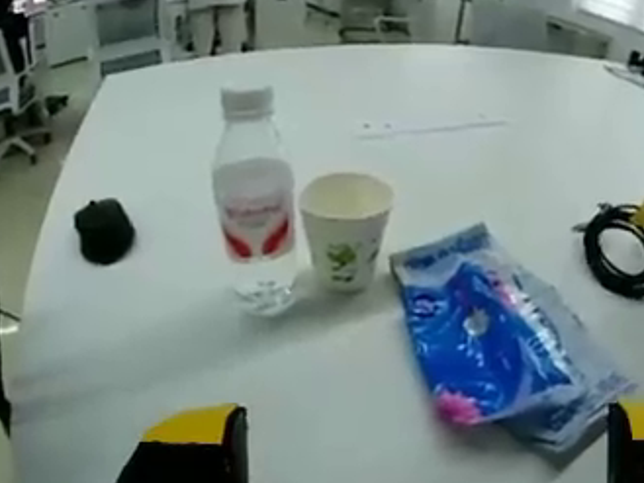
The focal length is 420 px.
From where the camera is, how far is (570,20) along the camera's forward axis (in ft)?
7.854

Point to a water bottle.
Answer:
(253, 200)

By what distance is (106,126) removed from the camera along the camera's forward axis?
656 millimetres

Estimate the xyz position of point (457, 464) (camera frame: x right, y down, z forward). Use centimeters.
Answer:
(7.8, 14.4, 22.7)

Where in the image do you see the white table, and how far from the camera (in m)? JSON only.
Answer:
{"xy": [374, 466], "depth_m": 0.232}

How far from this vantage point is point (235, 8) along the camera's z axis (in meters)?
2.528

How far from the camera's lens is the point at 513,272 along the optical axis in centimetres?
34.2

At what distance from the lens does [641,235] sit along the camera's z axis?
0.370 m

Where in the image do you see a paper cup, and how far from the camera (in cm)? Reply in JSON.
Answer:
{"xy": [347, 231], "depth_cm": 30.3}

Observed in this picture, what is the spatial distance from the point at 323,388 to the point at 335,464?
5.8 centimetres

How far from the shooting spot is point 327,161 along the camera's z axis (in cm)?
53.8

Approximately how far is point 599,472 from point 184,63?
110.3cm

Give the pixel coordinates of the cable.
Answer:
[627, 251]

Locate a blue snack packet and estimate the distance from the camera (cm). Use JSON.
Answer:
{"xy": [492, 341], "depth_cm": 26.9}

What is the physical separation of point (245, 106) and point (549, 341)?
273mm

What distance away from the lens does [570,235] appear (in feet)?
1.339

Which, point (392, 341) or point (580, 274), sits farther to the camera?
point (580, 274)

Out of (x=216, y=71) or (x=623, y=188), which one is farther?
(x=216, y=71)

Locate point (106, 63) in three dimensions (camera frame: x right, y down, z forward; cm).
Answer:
(-133.8, -99.5, 206.0)

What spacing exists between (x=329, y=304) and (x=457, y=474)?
0.556 ft

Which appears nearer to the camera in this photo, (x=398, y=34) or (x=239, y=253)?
(x=239, y=253)

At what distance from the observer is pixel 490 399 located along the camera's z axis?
0.786 ft
